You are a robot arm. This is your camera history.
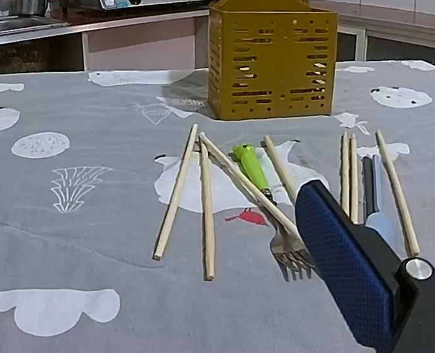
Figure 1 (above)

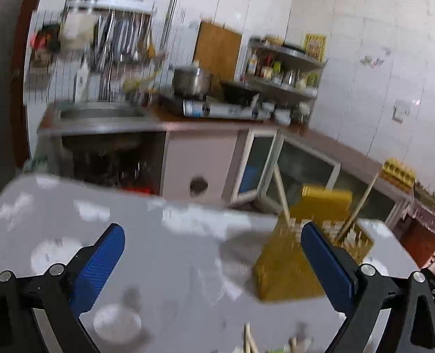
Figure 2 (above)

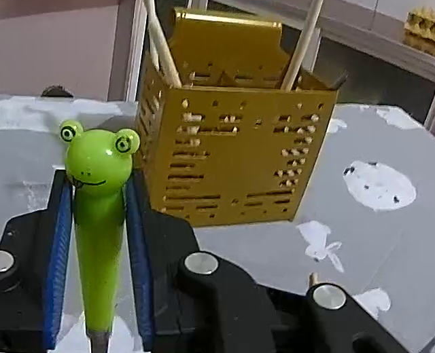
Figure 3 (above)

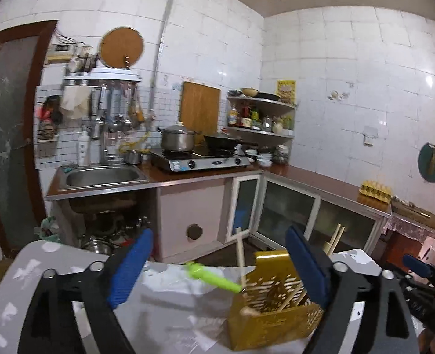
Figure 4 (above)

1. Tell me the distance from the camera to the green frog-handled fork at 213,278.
20.2 cm
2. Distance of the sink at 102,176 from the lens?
96.7 cm
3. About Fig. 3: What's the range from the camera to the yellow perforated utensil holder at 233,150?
33.0 cm
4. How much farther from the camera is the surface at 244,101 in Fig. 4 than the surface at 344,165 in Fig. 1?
144.0 cm
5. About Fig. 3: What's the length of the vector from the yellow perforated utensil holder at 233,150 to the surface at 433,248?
25.9 cm
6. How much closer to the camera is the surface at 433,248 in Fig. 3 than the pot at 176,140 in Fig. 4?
80.2 cm
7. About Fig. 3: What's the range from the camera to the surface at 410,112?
131.8 cm
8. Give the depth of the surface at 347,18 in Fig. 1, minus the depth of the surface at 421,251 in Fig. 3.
104.8 cm
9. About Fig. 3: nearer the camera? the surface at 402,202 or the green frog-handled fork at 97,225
the green frog-handled fork at 97,225
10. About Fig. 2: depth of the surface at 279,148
159.1 cm
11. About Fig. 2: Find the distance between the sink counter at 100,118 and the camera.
87.0 cm
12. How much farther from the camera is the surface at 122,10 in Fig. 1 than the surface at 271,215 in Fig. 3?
91.4 cm
